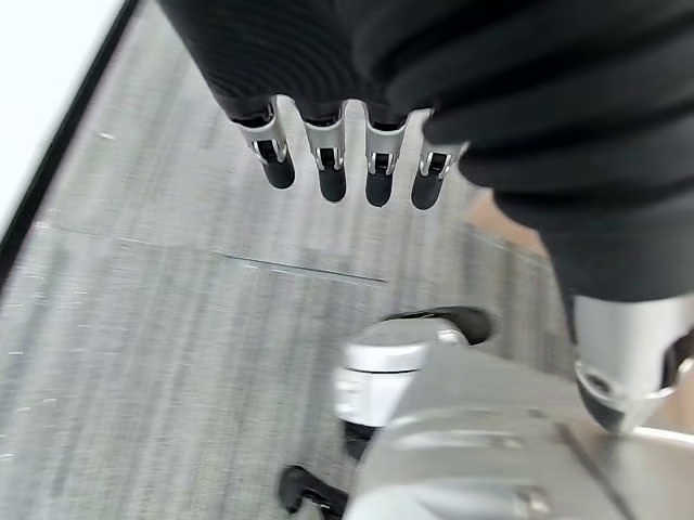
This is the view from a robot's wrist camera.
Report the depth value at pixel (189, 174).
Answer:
about 26.0 inches
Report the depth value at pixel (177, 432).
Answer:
about 21.1 inches
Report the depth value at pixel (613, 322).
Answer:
about 2.7 inches
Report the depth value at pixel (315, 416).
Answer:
about 22.1 inches
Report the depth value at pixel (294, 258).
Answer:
about 24.9 inches
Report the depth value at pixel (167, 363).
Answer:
about 22.1 inches
